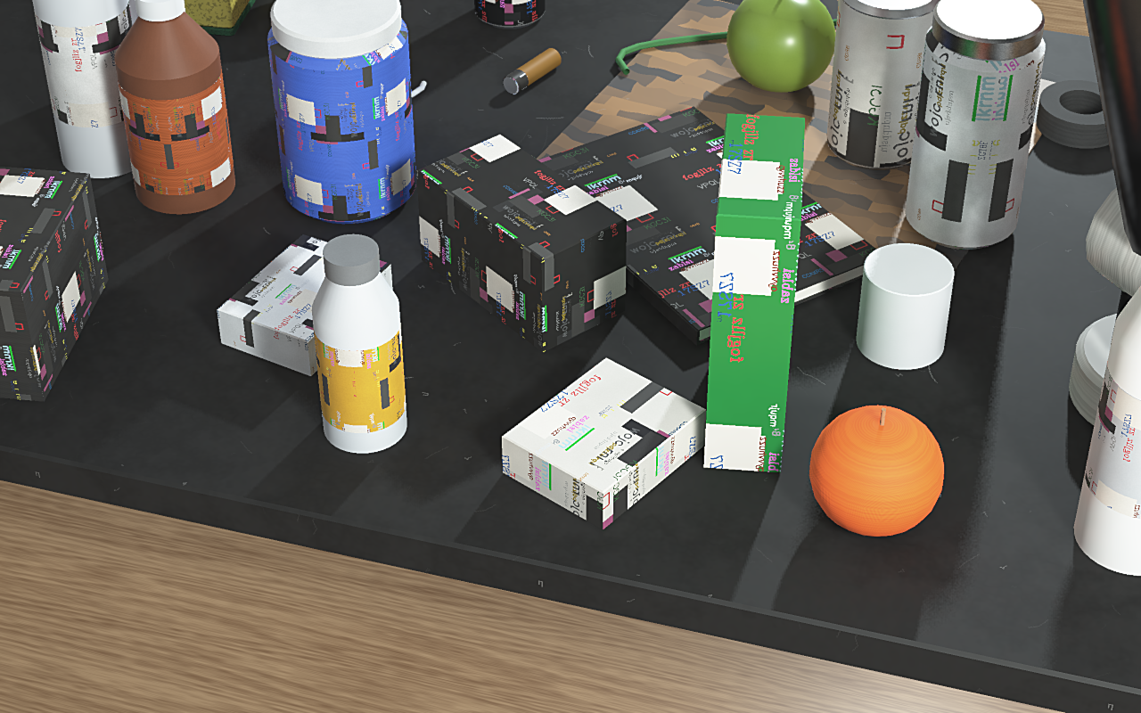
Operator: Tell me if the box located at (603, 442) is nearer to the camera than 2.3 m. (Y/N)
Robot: Y
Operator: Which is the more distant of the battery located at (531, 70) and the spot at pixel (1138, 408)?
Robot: the battery located at (531, 70)
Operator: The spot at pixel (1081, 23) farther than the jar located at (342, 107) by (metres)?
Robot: about 1.56 m
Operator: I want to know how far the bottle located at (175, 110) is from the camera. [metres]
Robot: about 1.31 m
